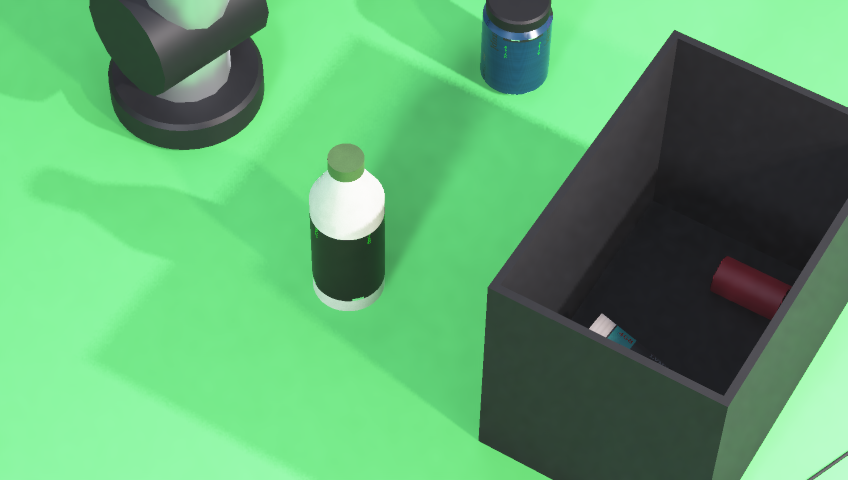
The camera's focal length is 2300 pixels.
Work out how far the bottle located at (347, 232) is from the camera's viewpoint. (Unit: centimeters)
187
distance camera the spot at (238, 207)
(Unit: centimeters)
202
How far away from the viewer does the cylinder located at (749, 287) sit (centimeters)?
194
